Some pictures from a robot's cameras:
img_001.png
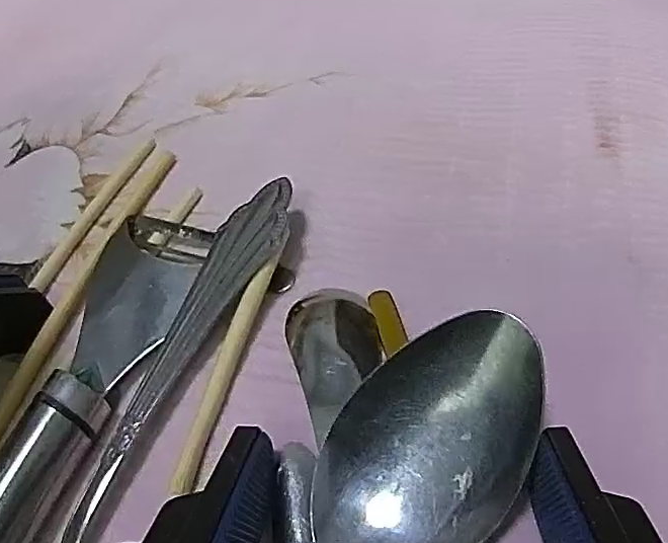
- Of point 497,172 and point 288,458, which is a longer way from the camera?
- Point 497,172
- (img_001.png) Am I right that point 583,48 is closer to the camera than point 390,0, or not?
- Yes
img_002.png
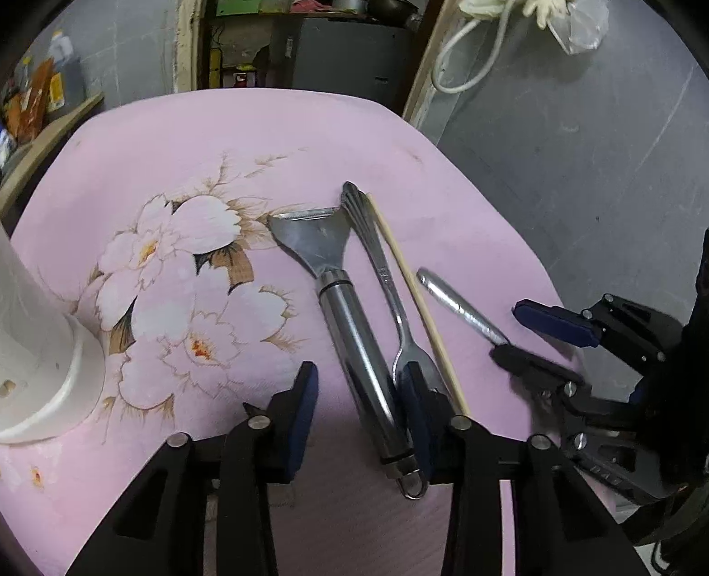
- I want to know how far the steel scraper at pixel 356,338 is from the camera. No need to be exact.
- 12 centimeters
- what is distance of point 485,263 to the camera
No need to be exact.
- 18 centimeters
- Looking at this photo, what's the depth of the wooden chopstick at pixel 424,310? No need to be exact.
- 15 centimeters
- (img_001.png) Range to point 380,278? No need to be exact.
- 16 centimeters
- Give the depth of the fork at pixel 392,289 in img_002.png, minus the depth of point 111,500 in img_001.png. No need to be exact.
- 2 centimeters
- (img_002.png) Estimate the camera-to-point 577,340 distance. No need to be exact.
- 13 centimeters
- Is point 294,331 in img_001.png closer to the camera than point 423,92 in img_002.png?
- Yes
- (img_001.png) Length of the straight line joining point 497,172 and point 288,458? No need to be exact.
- 11 centimeters
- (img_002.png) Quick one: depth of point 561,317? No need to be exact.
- 13 centimeters
